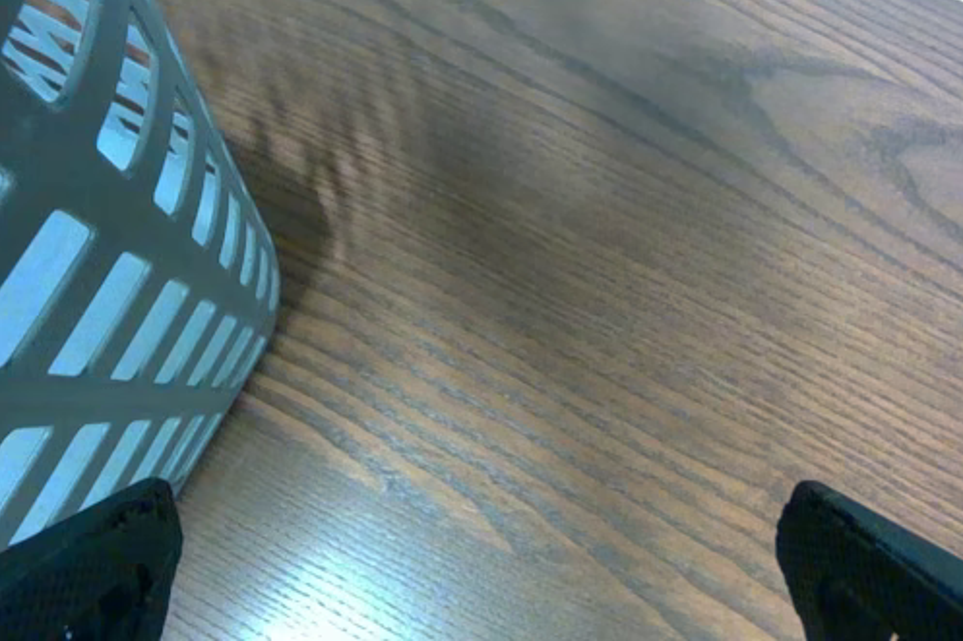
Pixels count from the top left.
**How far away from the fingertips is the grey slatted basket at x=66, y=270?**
approx. 7.4 cm

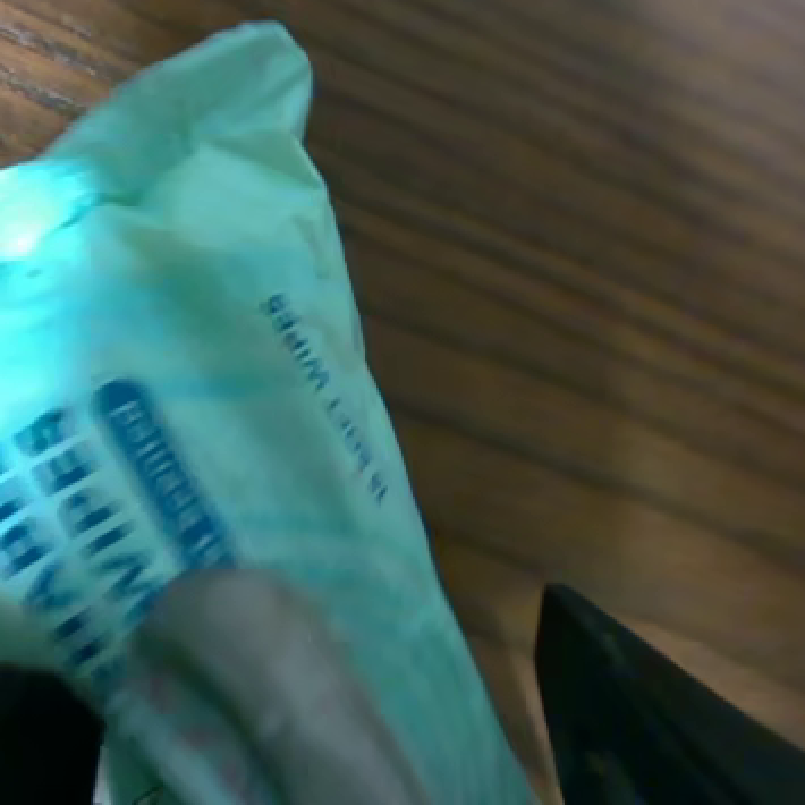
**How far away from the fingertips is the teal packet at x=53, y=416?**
approx. 4.8 cm

